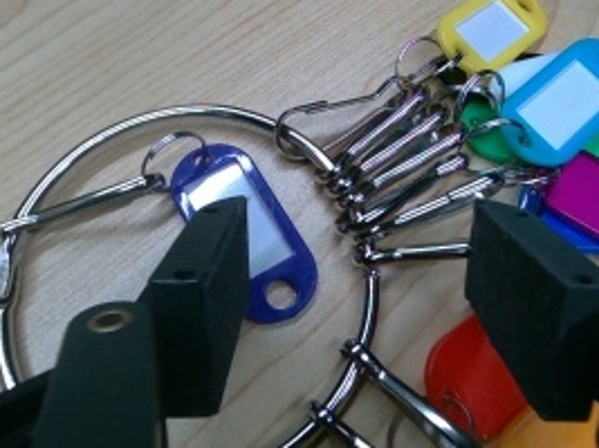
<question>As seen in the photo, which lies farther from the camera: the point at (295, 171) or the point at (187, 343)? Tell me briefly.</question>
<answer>That would be the point at (295, 171).</answer>
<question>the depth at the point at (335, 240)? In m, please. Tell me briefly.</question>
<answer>I'd estimate 0.117 metres.</answer>
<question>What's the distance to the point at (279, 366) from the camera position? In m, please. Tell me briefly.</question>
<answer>It's 0.106 metres away.</answer>
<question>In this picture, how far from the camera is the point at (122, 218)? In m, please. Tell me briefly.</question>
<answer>Somewhere near 0.118 metres.</answer>
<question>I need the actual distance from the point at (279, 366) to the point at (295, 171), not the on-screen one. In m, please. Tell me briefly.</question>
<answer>~0.048 metres</answer>
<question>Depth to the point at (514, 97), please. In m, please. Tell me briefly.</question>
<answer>0.121 metres.</answer>
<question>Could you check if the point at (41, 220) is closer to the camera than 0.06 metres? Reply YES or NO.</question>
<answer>NO.</answer>
